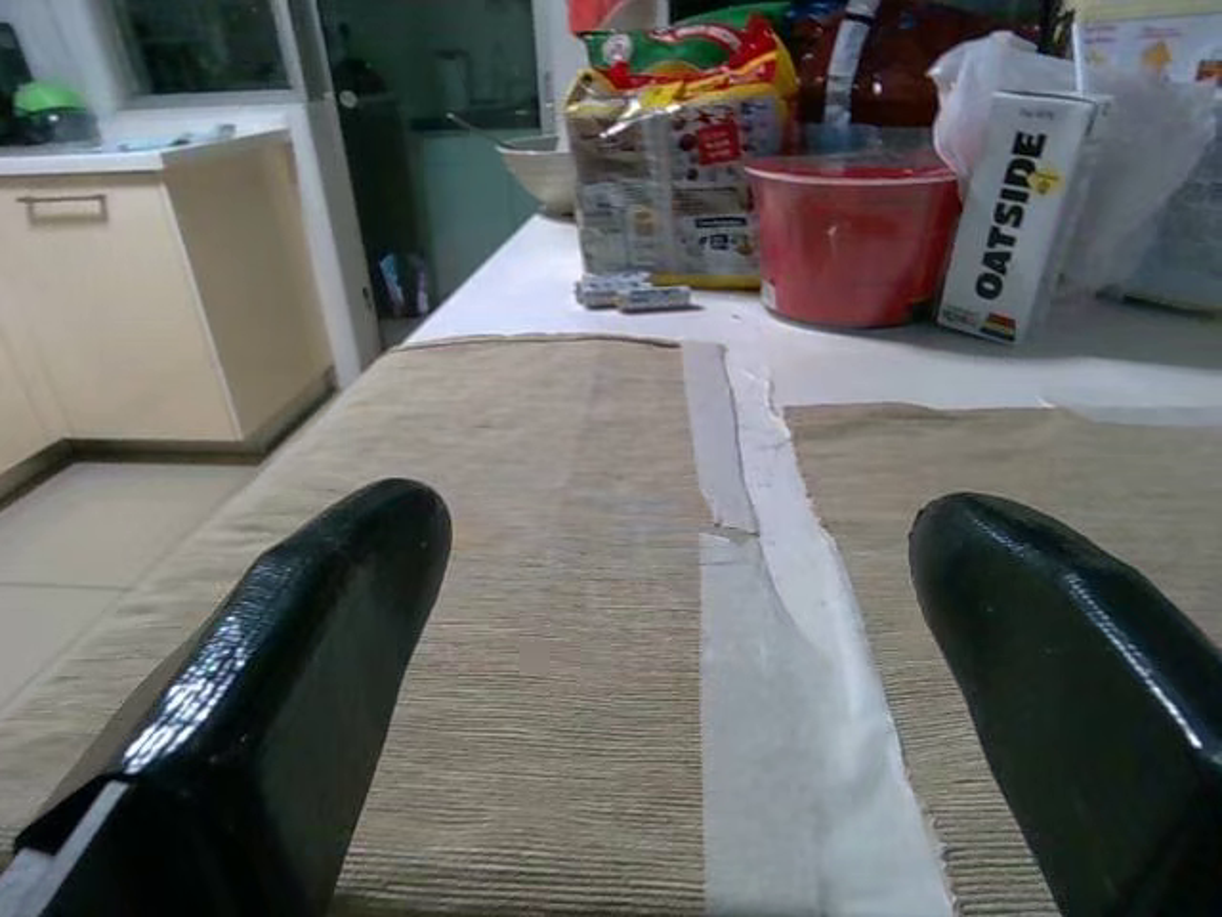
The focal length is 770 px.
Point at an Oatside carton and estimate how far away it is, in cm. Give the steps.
Pixel: (1028, 180)
Edges: (987, 337), (1053, 94)
Apparent span = √((1053 − 987)² + (337 − 94)²) = 252 px
Actual span ≈ 11.9 cm
Depth = focal length × actual span ÷ apparent span = 770 × 11.9 ÷ 252 = 36.4 cm
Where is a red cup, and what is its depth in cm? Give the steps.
Pixel: (854, 230)
Edges: (760, 245), (950, 237)
Apparent span = √((950 − 760)² + (245 − 237)²) = 190 px
Actual span ≈ 10.4 cm
Depth = focal length × actual span ÷ apparent span = 770 × 10.4 ÷ 190 = 42.1 cm
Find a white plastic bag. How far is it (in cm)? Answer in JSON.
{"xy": [1159, 128], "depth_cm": 37.5}
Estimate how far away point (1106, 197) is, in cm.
38.1
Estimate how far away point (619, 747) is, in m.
0.18
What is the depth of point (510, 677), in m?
0.20
